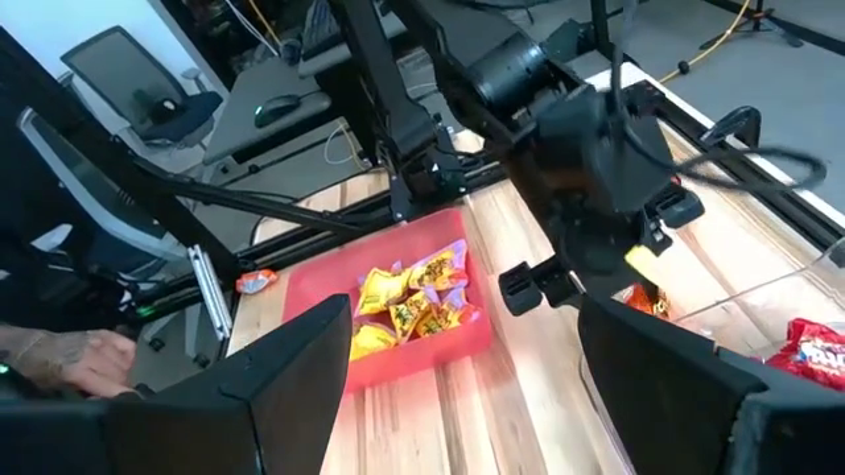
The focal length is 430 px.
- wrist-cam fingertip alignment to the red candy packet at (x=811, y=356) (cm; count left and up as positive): (-28.8, -15.0)
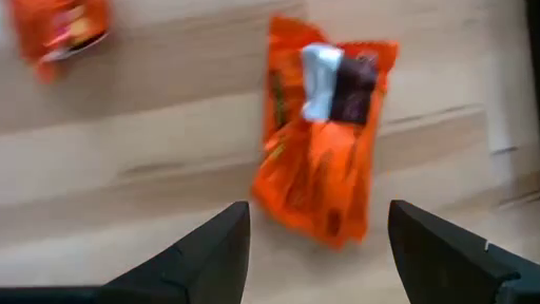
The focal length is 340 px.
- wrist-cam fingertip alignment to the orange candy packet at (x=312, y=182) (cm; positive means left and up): (+0.3, +0.1)
